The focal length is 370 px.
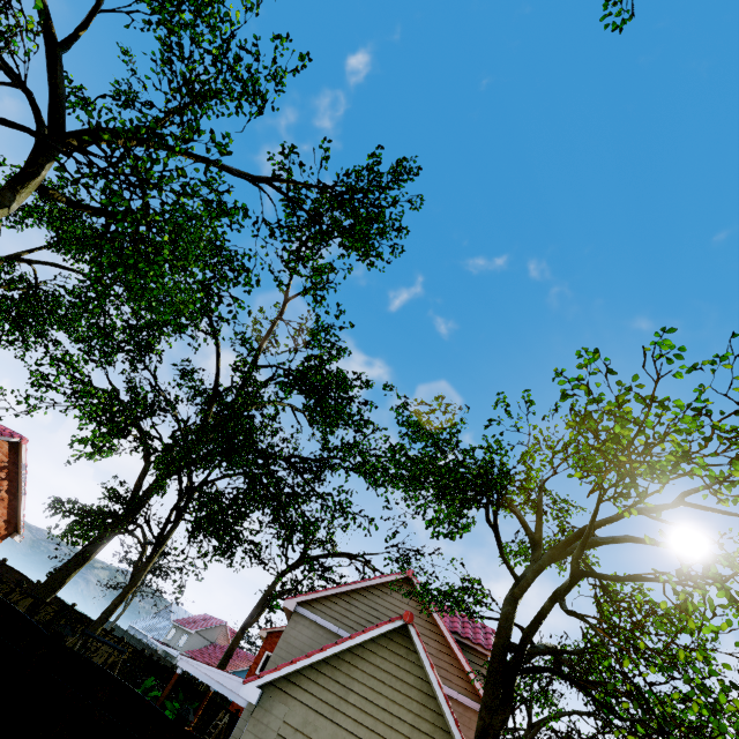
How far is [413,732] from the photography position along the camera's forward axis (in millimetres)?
9539

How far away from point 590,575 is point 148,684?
15.4m

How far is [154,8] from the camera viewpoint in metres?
5.95

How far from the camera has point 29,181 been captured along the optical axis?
21.6 feet

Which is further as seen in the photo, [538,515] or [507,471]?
[538,515]

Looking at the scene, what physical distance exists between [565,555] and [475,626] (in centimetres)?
879

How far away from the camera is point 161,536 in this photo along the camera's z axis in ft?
55.6

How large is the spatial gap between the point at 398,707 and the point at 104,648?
55.3 feet

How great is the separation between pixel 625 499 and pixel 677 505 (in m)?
4.43

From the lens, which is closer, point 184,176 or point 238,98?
point 184,176

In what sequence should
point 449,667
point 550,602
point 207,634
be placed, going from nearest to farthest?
point 550,602 < point 449,667 < point 207,634

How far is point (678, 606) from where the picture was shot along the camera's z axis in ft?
16.3

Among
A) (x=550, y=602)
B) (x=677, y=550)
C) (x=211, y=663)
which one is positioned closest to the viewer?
(x=677, y=550)

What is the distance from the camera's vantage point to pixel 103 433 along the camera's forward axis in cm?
1772

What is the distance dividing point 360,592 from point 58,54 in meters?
19.1

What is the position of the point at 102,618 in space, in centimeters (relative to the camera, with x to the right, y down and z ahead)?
(-1095, 1020, 1514)

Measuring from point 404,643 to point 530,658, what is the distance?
357cm

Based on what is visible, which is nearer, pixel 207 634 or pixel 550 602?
pixel 550 602

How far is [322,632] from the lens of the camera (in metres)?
15.0

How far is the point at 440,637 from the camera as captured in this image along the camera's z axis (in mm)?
15195

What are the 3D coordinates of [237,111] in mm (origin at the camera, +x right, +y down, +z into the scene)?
(-2885, -5631, 8062)

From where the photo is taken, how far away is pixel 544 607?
286 inches

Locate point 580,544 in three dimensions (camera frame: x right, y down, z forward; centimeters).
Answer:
(364, 303, 639)
